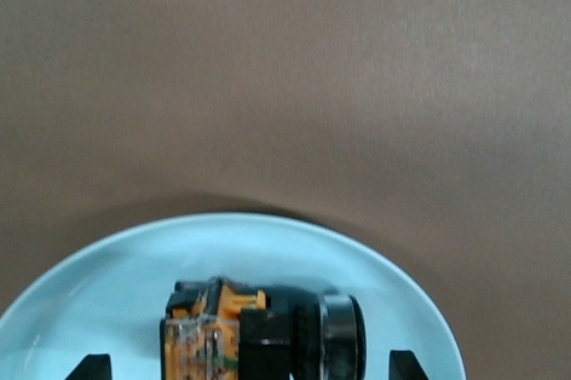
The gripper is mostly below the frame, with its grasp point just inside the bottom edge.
Estimate how much forward motion is left before the fingertips come level with the blue plate near [75, 312]. Answer in a sentence. The forward offset of the blue plate near [75, 312] from the gripper's fingertips along the approach axis is 0.7 cm.
What planar move lines the claw up with the orange switch near [257, 353], no forward motion? Answer in a sentence. Lining the jaws up with the orange switch near [257, 353] requires a translation of 0.2 cm to the right and 0.9 cm up.
How far does the blue plate near [75, 312] sit to either side of the jaws? Answer in a sentence. The TCP must translate sideways to align with the blue plate near [75, 312], by 6.5 cm to the left.
Give the vertical distance between the gripper's pointing direction and the blue plate near [75, 312] in the hand-mounted camera view. Answer in a sentence. Measured in the wrist cam image, the blue plate near [75, 312]'s vertical distance from the end effector's aim line is 1.5 cm up.
Depth to the orange switch near [257, 353], please. Answer in a sentence. The orange switch near [257, 353] lies at roughly 15.1 cm from the camera.
